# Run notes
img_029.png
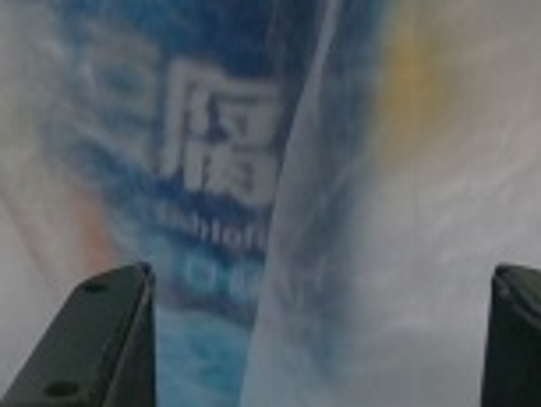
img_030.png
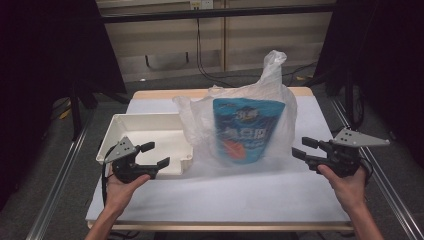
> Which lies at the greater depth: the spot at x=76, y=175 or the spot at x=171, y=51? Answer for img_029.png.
Checking the spot at x=76, y=175 against the spot at x=171, y=51, the farther from the camera turns out to be the spot at x=76, y=175.
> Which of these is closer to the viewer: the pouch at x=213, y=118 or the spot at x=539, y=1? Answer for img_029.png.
In the comparison between the pouch at x=213, y=118 and the spot at x=539, y=1, the closer to the camera is the spot at x=539, y=1.
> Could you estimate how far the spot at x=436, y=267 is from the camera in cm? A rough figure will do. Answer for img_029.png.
The spot at x=436, y=267 appears at a camera distance of 19 cm.
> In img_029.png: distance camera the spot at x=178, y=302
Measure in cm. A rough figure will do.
Judging by eye, the spot at x=178, y=302 is 23 cm from the camera.
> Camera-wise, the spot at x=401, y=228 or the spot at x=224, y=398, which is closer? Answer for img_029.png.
In the depth comparison of the spot at x=401, y=228 and the spot at x=224, y=398, the closer one is the spot at x=401, y=228.
